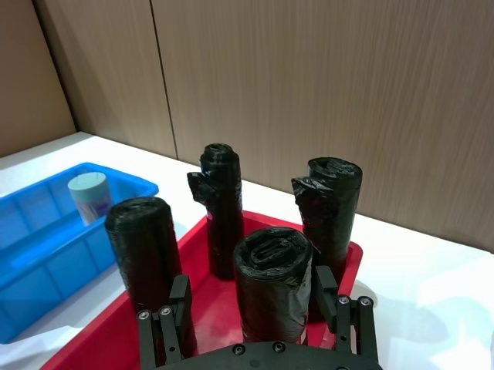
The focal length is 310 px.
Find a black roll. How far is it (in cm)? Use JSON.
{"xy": [272, 262], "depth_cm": 16.9}
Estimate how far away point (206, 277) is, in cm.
36.4
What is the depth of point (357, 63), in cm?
37.9
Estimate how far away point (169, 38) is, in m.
0.532
